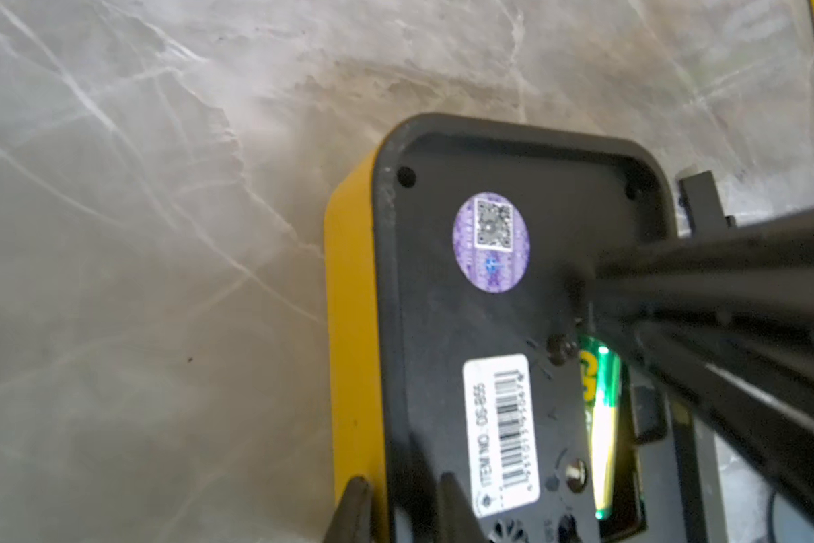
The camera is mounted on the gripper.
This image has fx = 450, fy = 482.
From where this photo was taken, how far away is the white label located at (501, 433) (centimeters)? 10.7
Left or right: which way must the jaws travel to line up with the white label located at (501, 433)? right
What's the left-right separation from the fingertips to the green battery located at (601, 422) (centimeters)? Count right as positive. 5.4
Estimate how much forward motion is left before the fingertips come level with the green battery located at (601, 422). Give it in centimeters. 2.6
